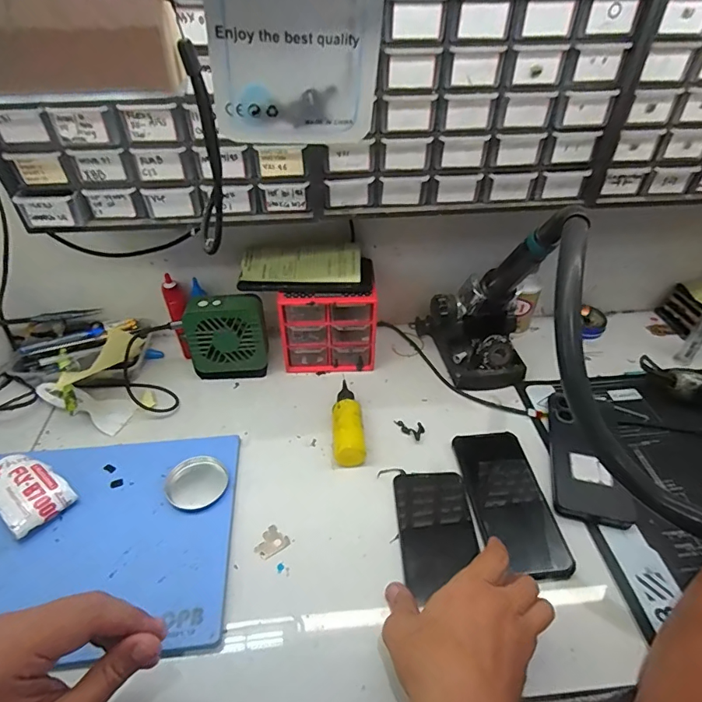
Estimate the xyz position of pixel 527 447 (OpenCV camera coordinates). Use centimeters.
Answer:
(20.3, 11.1, 52.9)

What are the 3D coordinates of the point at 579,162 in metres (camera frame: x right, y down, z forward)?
(0.232, -0.192, 0.466)

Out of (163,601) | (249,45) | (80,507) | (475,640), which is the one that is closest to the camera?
(249,45)

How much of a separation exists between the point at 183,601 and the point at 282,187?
15.49 inches

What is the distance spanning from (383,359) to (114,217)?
379mm

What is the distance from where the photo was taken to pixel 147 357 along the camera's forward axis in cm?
64.9

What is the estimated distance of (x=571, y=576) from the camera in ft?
1.42

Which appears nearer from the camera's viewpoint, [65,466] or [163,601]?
[163,601]

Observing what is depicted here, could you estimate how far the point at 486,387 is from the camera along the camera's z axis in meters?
0.61

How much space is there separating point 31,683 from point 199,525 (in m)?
0.20

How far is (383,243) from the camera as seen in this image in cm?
63.7

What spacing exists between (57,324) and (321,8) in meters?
0.59

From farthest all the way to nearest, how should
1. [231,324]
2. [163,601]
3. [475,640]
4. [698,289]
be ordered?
[698,289] > [231,324] > [163,601] > [475,640]

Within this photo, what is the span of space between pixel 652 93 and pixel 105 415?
2.256 feet

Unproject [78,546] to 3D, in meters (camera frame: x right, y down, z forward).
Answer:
(-0.266, 0.191, 0.448)

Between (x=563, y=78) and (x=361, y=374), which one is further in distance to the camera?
(x=361, y=374)

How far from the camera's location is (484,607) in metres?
0.33

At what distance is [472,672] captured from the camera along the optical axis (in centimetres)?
29.8

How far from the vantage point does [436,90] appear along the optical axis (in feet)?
1.36

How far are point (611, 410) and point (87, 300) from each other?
71.9cm

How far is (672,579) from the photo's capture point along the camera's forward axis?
1.396ft

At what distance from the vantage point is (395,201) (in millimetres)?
479

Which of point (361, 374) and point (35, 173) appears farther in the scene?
point (361, 374)
